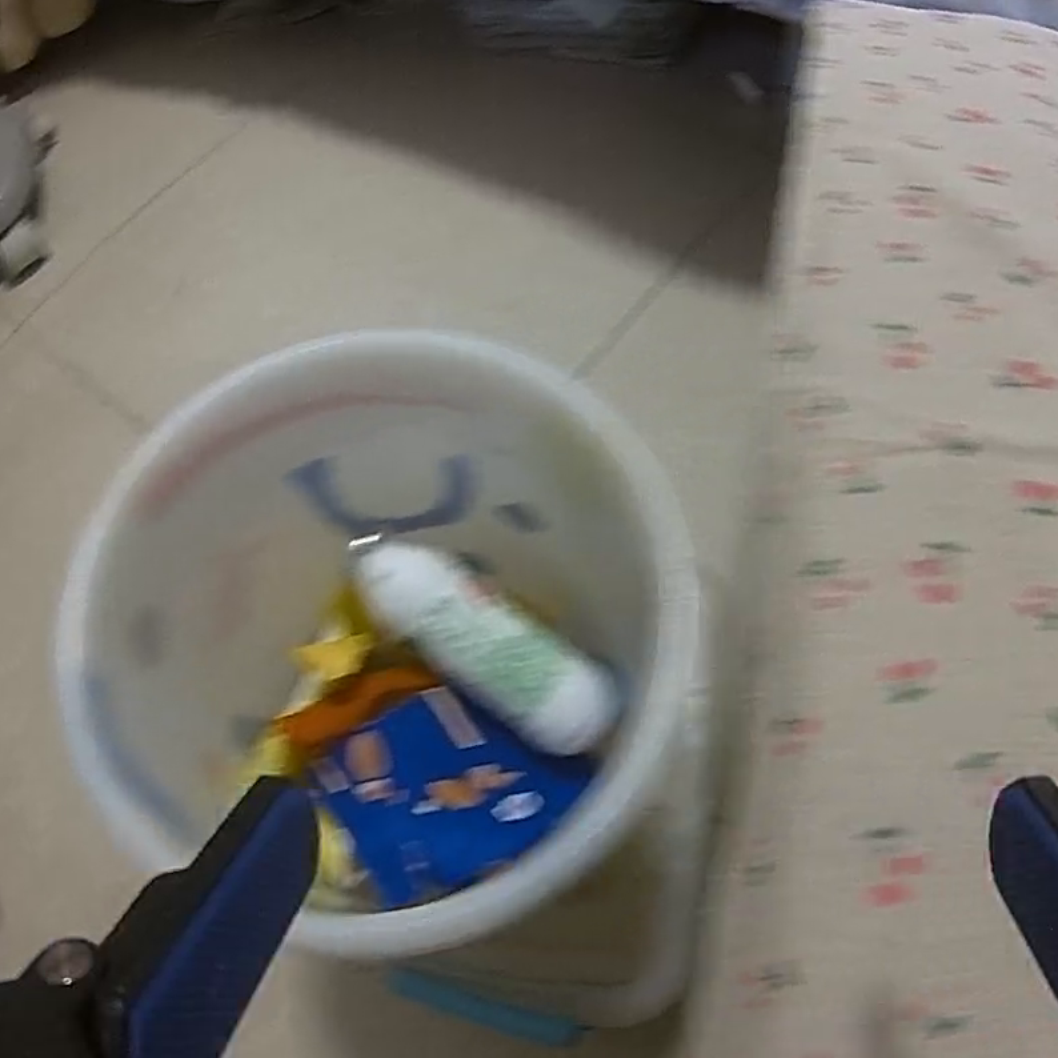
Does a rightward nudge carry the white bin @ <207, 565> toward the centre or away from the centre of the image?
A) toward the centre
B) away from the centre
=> A
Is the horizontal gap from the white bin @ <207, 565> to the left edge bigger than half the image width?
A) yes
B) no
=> B
